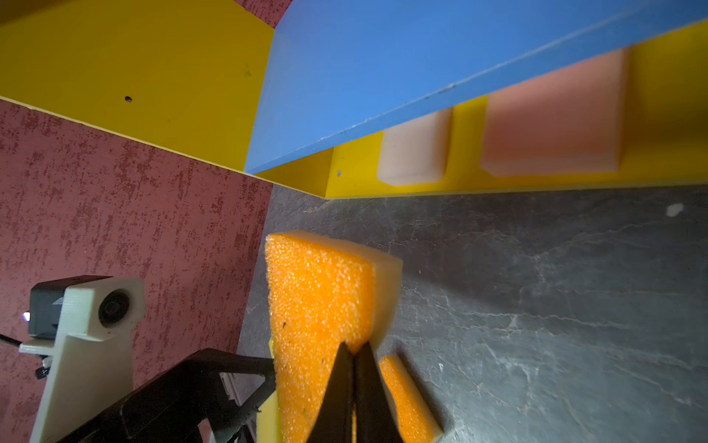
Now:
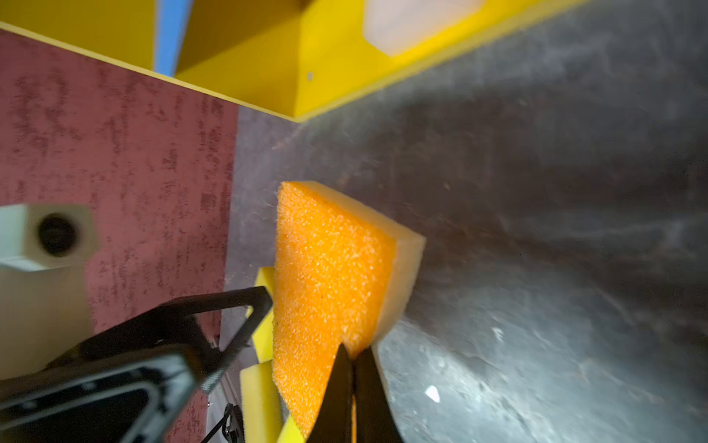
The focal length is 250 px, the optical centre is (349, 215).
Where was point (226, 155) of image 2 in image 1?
[260, 203]
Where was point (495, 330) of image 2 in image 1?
[439, 365]
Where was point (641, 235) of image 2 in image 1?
[502, 318]
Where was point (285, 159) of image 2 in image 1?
[314, 223]
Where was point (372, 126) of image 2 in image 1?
[379, 220]
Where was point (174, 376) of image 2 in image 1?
moved
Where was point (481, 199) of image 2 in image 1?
[437, 284]
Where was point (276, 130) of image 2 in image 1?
[307, 198]
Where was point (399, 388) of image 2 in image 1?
hidden
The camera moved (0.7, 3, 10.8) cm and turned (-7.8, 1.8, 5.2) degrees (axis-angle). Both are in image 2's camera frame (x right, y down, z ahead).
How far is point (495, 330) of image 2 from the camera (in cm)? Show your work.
In image 1: (439, 365)
Lens distortion: small, but non-square pixels can throw off triangulation
Depth by eye ≈ 13.0 cm
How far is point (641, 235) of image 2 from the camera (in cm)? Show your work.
In image 1: (502, 318)
Lens distortion: small
Without the rotation = (502, 318) rotated by (7.8, -1.8, -5.2) degrees = (492, 266)
Parallax in x = 492 - 641 = -149 px
Pixels from centre = 492 - 349 = 143 px
Depth = (focal length · move right - pixels from centre · move ahead) / parallax = (250 · 0.7 - 143 · 10.8) / (-149) = (175 - 1544.4) / (-149) = -1369.4 / (-149) = 9.2 cm
